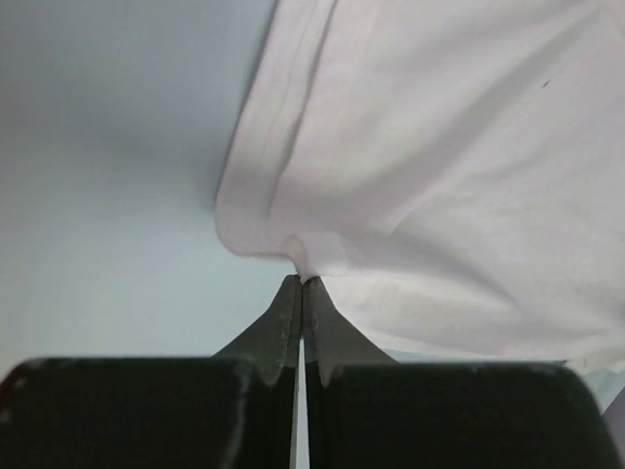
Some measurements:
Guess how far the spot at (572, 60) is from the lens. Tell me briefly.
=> The distance from the camera to the spot at (572, 60) is 208 millimeters.
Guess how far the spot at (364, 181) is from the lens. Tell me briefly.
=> The distance from the camera to the spot at (364, 181) is 179 millimeters.
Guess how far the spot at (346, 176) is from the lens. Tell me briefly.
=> The distance from the camera to the spot at (346, 176) is 174 millimeters.
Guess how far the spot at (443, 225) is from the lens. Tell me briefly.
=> The distance from the camera to the spot at (443, 225) is 208 millimeters.
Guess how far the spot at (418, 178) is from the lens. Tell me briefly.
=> The distance from the camera to the spot at (418, 178) is 189 millimeters.
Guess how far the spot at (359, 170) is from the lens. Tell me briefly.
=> The distance from the camera to the spot at (359, 170) is 175 millimeters.
